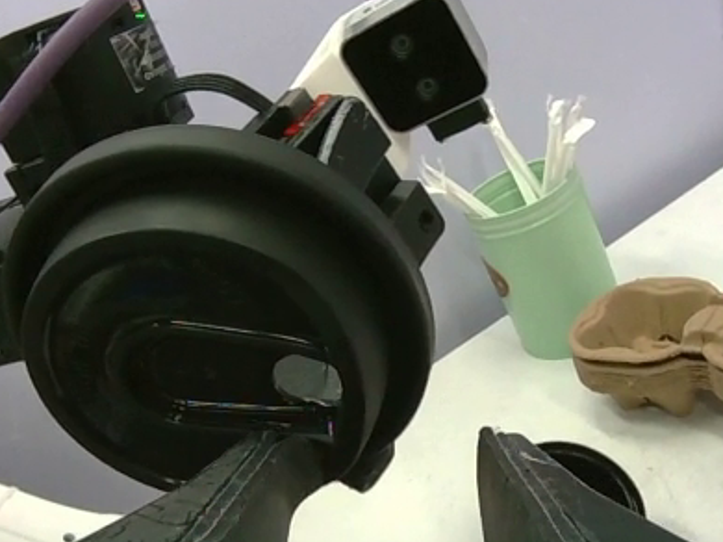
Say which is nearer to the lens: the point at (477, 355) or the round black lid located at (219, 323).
The round black lid located at (219, 323)

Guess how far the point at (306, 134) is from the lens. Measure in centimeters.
Around 23.4 cm

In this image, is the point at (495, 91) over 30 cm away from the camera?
Yes

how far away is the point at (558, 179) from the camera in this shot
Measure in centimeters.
Around 62.2 cm

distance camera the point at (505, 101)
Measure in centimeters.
Around 77.4 cm

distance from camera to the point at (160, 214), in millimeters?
Around 126 mm

